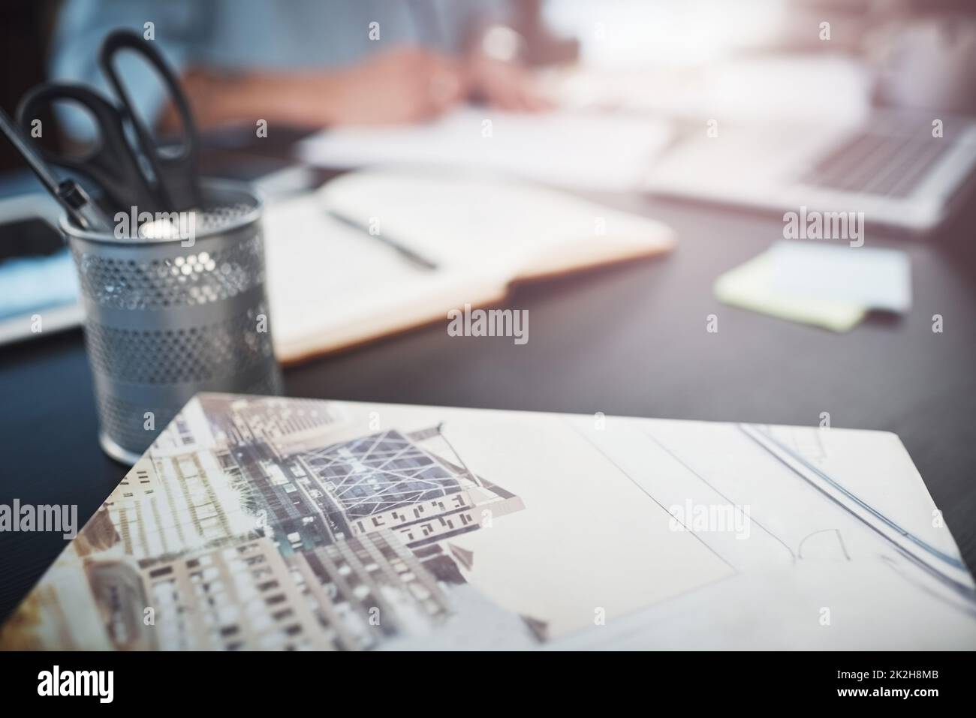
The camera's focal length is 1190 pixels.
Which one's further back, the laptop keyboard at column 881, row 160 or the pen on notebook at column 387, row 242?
the laptop keyboard
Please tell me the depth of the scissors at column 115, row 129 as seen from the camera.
54.4 centimeters
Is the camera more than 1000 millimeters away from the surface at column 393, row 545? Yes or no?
no
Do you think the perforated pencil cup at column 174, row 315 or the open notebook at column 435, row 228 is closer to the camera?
the perforated pencil cup
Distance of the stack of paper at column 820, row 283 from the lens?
69.9 centimeters
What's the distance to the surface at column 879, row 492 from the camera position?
49.6 centimeters
